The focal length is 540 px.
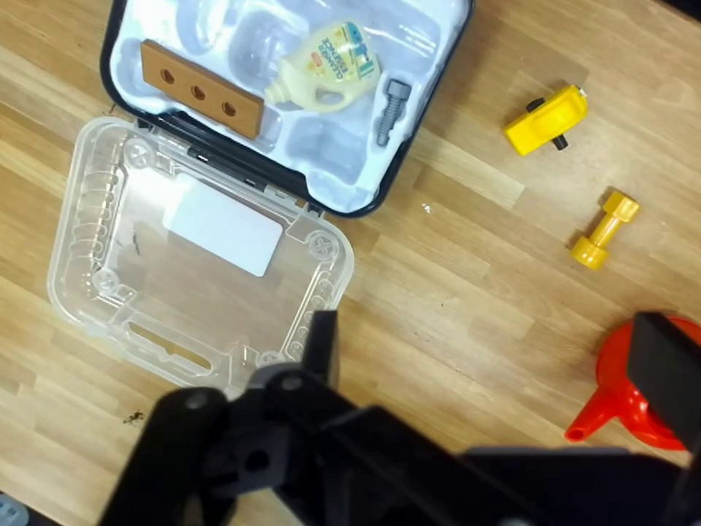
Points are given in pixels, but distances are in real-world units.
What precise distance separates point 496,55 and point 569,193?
0.457 ft

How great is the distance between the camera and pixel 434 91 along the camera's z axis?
0.449 meters

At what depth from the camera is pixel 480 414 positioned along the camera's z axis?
56.7 cm

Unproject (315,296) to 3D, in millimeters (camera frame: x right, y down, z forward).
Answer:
(-37, 37, 579)

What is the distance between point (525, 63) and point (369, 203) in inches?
7.17

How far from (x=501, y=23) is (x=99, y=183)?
1.425 ft

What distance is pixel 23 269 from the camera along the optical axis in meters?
0.671

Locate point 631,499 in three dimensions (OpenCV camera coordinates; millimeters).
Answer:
(45, 38, 82)

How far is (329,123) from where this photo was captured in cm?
48.6

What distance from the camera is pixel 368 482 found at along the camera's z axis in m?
0.087

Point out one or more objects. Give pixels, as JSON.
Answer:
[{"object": "teapot", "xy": [618, 360]}]

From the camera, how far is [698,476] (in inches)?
3.00

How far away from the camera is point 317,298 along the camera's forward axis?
579 millimetres

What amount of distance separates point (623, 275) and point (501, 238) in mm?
119

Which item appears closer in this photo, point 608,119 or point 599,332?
point 608,119

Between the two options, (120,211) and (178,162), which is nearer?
(178,162)

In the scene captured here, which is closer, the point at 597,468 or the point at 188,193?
the point at 597,468

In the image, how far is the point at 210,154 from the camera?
514 millimetres
